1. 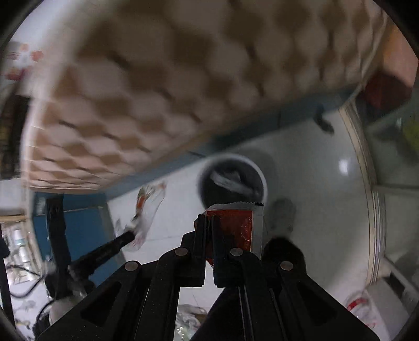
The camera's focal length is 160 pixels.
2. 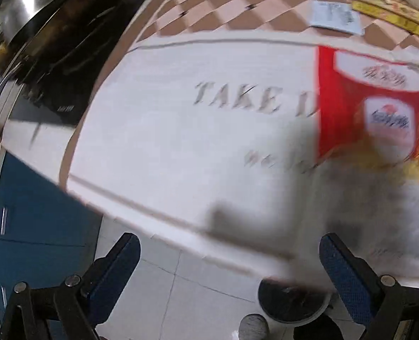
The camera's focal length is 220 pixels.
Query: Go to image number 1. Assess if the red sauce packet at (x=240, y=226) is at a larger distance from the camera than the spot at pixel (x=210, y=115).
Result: No.
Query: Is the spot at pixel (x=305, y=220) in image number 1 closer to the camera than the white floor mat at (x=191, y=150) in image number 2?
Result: No.
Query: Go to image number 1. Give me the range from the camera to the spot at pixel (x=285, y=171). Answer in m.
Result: 0.654
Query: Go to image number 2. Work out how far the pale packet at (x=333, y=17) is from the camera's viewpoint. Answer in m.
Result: 0.194
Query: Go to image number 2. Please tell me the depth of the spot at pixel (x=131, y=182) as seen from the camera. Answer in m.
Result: 0.218
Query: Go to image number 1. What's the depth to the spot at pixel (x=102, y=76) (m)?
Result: 0.103
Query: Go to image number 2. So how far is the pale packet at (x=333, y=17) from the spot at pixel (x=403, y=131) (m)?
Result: 0.176
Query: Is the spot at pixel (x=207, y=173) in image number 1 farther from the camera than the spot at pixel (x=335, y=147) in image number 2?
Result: Yes.
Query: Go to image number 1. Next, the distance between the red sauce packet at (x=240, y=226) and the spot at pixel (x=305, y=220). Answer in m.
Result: 0.660
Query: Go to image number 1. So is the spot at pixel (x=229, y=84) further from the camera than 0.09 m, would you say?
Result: Yes.
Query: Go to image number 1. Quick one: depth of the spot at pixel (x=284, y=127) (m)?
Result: 0.593
